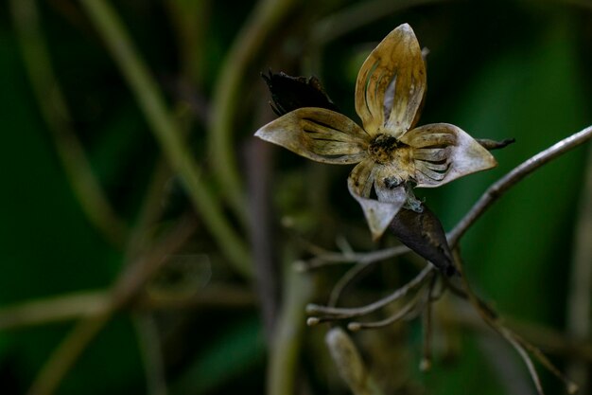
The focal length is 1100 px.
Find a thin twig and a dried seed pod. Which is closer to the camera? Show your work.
Thin twig: at (375, 304), depth ≈ 25.3 cm
Dried seed pod: at (425, 237), depth ≈ 20.2 cm
Compare the depths: 20.2 < 25.3
Answer: dried seed pod
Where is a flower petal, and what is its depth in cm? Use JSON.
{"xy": [318, 135], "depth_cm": 21.4}
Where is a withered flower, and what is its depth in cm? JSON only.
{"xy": [384, 135], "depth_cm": 22.2}
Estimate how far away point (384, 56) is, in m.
0.221
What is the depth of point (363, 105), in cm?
22.1
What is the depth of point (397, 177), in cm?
21.5
